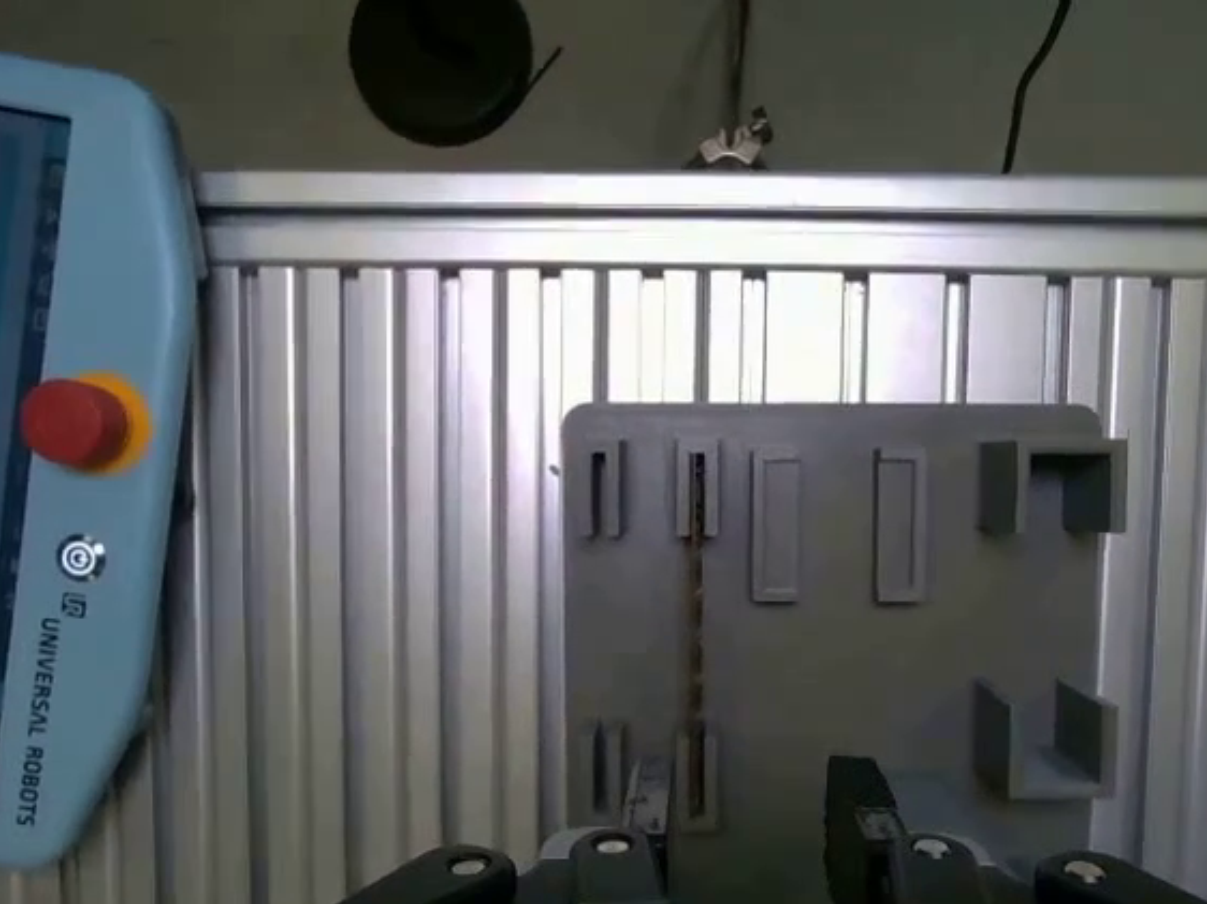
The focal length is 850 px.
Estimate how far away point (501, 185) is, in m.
0.326
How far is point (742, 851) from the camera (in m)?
0.337
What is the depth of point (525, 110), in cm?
111.4
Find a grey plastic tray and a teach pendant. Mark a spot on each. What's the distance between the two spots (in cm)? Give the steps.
Grey plastic tray: at (941, 623), depth: about 32.9 cm
Teach pendant: at (69, 473), depth: about 30.3 cm
Offset across the image: about 32.6 cm
Depth offset = 32.9 - 30.3 = 2.6 cm
Straight-line distance = sqrt(offset across the image^2 + depth offset^2) = sqrt(32.6^2 + 2.6^2) = 32.7 cm
